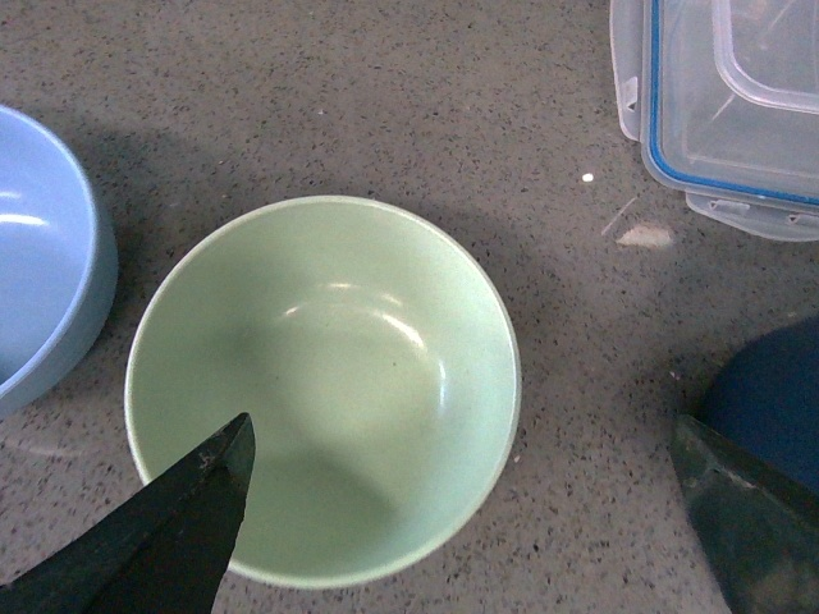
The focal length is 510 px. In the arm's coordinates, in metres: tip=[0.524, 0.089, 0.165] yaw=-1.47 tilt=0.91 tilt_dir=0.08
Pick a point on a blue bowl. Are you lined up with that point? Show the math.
Blue bowl: at (58, 248)
Spot straight below the gripper: (420, 475)
Offset right in the image ≈ -0.171 m
Offset up in the image ≈ 0.099 m
Image right, in the arm's axes = (cos(yaw), sin(yaw)) = (cos(-1.47), sin(-1.47)) = (0.101, -0.995)
Image up, in the arm's axes = (-sin(yaw), cos(yaw)) = (0.995, 0.101)
Move = offset right × image right + offset up × image up = -0.171 × (0.101, -0.995) + 0.099 × (0.995, 0.101) = (0.081, 0.180) m
New position = tip + move = (0.524, 0.089) + (0.081, 0.180) = (0.605, 0.269) m
Length of the move = √(0.081² + 0.180²) = 0.197 m
Lined up (within 0.02 m)? 0.197 ≥ 0.02, so no
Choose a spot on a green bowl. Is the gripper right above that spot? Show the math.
Green bowl: at (328, 316)
Spot straight below the gripper: (420, 475)
Offset right in the image ≈ -0.042 m
Offset up in the image ≈ 0.070 m
Image right, in the arm's axes = (cos(yaw), sin(yaw)) = (cos(-1.47), sin(-1.47)) = (0.101, -0.995)
Image up, in the arm's axes = (-sin(yaw), cos(yaw)) = (0.995, 0.101)
Move = offset right × image right + offset up × image up = -0.042 × (0.101, -0.995) + 0.070 × (0.995, 0.101) = (0.065, 0.049) m
New position = tip + move = (0.524, 0.089) + (0.065, 0.049) = (0.589, 0.138) m
Length of the move = √(0.065² + 0.049²) = 0.081 m
Lined up (within 0.02 m)? 0.081 ≥ 0.02, so no
